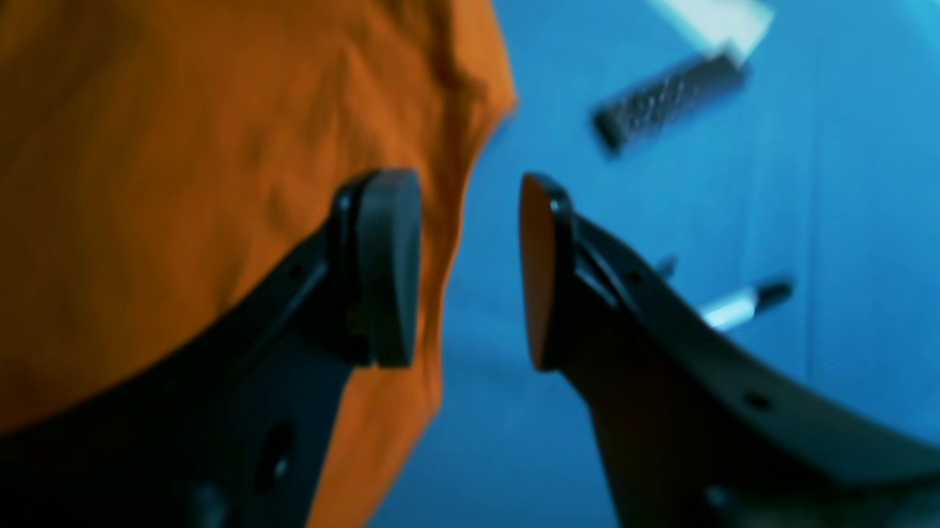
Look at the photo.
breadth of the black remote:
3.5 cm
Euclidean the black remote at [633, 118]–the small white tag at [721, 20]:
16.4 cm
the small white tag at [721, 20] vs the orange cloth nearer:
the orange cloth
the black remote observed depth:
35.6 cm
